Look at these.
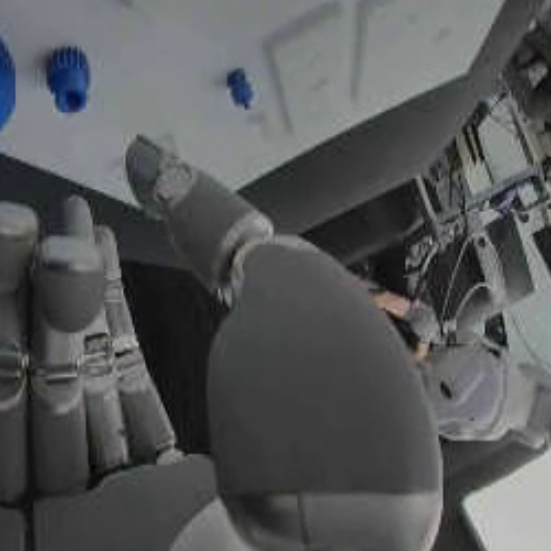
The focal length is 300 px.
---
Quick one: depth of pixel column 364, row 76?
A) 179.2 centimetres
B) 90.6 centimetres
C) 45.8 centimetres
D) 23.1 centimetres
D
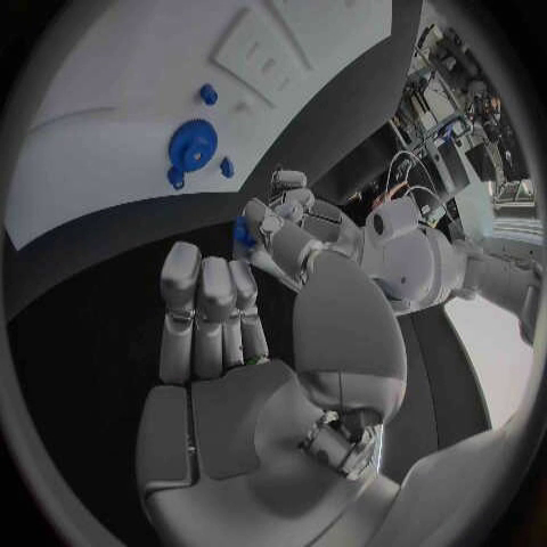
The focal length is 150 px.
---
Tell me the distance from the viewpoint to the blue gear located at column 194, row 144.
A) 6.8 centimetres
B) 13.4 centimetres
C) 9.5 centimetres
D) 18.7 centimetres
B
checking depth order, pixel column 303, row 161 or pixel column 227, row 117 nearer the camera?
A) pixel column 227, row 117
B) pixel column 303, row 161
A
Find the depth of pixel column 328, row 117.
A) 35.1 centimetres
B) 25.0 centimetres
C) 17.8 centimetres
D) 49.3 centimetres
B
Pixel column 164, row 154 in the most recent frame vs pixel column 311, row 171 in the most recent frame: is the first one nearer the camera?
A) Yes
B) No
A
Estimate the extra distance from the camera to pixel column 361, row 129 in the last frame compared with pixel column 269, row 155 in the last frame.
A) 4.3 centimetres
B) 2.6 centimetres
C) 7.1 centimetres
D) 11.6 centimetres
C
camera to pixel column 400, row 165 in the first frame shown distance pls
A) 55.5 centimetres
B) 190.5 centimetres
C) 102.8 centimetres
A
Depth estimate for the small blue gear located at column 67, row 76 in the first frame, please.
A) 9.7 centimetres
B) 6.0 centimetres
A
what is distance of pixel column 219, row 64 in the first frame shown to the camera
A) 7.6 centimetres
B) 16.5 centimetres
B
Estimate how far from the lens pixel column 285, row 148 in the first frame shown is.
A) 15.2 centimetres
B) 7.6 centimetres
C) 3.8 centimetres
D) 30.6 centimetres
D
